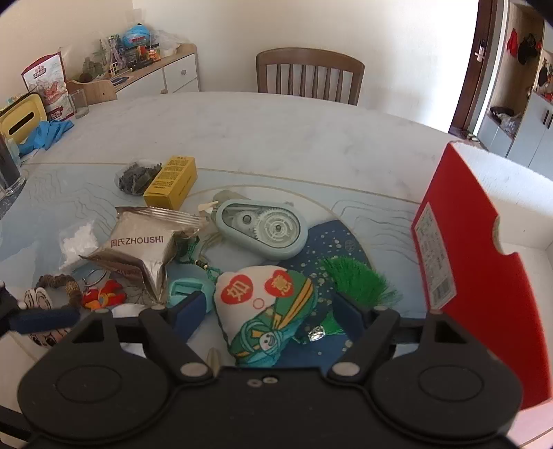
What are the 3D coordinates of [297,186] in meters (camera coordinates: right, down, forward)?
(0.030, -0.060, 0.301)

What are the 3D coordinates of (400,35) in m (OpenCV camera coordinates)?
(0.555, -0.871, 0.748)

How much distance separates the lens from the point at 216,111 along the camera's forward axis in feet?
1.478

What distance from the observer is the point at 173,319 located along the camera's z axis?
9.4 centimetres

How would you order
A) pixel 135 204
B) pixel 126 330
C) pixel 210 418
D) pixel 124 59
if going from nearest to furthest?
pixel 210 418
pixel 126 330
pixel 135 204
pixel 124 59

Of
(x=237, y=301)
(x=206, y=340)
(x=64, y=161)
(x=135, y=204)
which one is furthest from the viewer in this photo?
(x=64, y=161)

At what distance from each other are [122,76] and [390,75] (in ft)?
3.697

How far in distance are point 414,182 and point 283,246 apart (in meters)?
0.227

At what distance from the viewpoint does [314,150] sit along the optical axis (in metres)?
0.355

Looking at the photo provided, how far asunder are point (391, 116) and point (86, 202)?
0.580 m

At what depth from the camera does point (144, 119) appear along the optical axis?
1.484 feet

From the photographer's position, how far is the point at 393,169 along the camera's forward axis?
0.333 meters

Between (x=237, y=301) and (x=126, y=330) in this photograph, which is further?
(x=237, y=301)

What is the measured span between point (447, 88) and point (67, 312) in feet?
4.729

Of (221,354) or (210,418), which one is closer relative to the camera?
(210,418)

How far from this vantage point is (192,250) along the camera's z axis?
23.0 centimetres

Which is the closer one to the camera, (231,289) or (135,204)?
(231,289)

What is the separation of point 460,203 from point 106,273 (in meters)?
0.320

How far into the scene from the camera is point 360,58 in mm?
894

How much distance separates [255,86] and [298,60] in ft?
0.928

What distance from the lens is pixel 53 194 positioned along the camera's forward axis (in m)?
0.306

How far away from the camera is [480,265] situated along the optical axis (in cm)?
12.4

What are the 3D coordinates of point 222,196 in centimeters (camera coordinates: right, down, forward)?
(-5.3, -4.3, 26.8)
